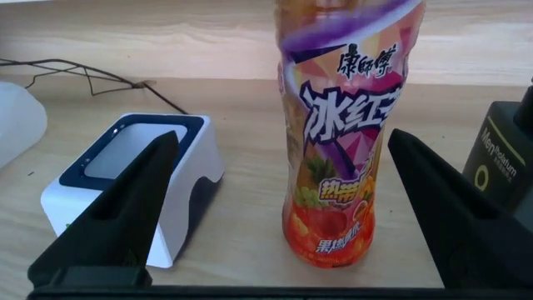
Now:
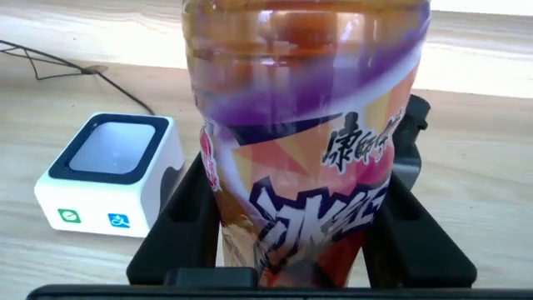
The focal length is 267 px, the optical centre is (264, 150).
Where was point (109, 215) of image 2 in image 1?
hidden
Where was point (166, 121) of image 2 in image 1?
[202, 119]
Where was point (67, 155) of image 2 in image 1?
[84, 160]
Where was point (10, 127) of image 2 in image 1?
[56, 138]
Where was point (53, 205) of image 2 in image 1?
[62, 218]
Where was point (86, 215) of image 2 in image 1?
hidden
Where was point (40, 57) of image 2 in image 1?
[97, 74]
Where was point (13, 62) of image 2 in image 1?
[73, 80]
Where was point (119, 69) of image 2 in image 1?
[167, 83]
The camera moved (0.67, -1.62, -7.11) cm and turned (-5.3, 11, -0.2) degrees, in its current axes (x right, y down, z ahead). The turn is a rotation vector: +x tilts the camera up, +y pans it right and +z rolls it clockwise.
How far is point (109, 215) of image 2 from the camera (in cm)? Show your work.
Same point in image 1: hidden, so can't triangulate
Depth ≈ 23.7 cm
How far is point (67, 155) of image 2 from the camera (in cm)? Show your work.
Same point in image 1: (84, 160)
Lens distortion: small
Corrected for the turn = (84, 160) rotated by (5.3, -11, 0.2) degrees = (-3, 134)
Disparity in x = -3 - 67 = -70 px
Pixels from centre = -3 - 264 = -267 px
Depth = (focal length × move right - pixels from centre × move ahead) / disparity = (267 × 0.67 - (-267) × (-7.11)) / (-70) = (178.89 - 1898.37) / (-70) = -1719.48 / (-70) = 24.6 cm
